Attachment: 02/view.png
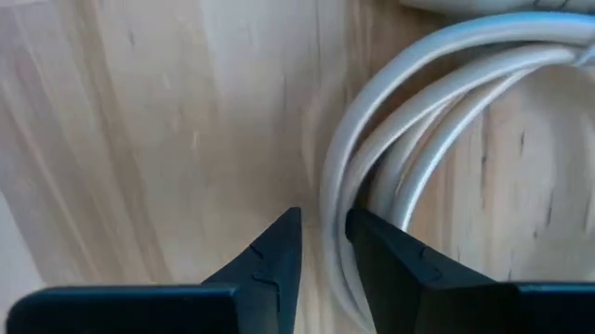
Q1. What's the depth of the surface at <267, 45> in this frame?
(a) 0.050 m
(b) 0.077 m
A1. b

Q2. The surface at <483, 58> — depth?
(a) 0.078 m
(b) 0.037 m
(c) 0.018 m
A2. a

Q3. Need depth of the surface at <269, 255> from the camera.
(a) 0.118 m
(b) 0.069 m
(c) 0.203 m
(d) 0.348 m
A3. b

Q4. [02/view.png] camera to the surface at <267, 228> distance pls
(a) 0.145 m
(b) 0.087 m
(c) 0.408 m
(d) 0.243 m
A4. b

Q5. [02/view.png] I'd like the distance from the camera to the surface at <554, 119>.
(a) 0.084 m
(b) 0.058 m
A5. a

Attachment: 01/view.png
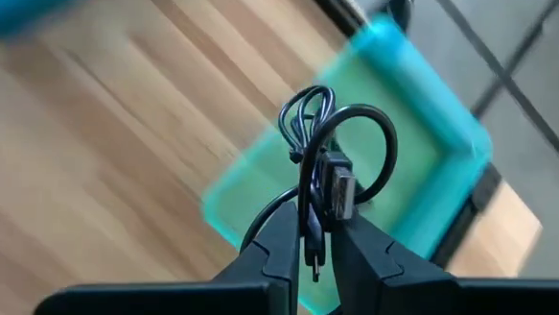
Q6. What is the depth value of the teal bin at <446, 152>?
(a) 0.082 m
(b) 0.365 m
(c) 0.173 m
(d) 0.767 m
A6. b

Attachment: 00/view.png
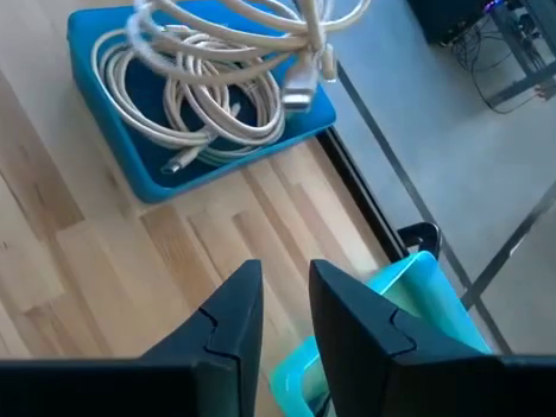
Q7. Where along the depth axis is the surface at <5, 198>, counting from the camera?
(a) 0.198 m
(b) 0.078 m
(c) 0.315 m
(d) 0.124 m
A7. c

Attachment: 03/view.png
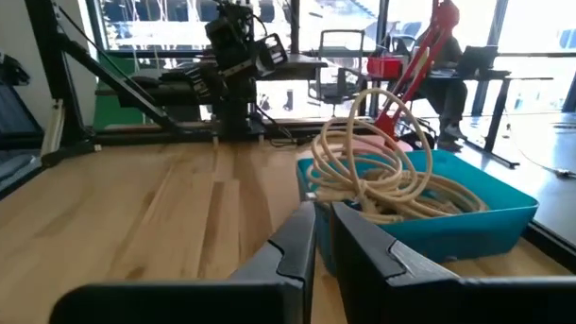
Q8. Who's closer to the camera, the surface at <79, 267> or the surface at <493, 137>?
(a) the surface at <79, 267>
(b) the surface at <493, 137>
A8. a

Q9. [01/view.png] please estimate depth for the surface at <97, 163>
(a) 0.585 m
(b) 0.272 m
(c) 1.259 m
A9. b

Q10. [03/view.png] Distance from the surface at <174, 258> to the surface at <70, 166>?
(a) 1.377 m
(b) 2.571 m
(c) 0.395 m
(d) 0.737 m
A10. c

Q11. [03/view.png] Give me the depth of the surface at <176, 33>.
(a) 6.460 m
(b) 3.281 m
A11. b

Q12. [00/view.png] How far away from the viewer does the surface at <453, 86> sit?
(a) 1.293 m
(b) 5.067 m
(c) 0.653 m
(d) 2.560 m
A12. d

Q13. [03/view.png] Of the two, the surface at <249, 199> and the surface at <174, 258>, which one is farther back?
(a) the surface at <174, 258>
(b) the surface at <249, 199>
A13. b

